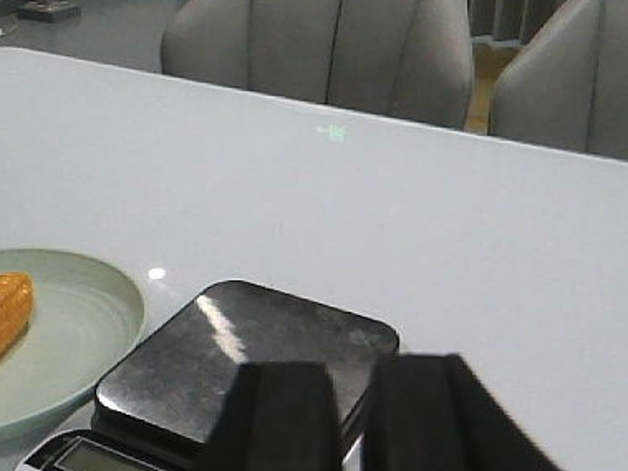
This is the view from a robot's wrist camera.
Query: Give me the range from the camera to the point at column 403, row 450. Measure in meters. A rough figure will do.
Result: The depth is 0.10 m.
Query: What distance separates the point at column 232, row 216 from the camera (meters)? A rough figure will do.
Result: Around 0.72 m.
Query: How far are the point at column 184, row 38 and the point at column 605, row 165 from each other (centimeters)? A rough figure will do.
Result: Estimated: 67 cm.
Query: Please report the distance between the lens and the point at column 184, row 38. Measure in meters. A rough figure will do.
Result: Looks like 1.23 m.
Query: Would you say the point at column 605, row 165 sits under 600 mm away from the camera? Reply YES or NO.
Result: NO
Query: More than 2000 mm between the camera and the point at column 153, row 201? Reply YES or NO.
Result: NO
